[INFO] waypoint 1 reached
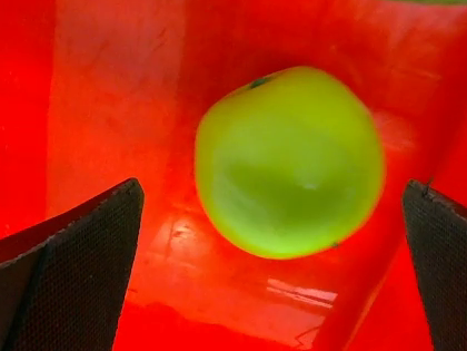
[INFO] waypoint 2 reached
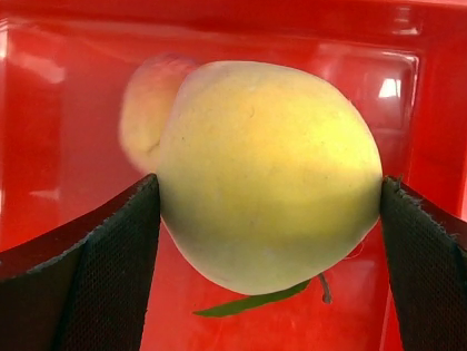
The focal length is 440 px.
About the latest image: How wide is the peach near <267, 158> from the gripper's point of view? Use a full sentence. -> The real width of the peach near <267, 158> is roughly 0.068 m.
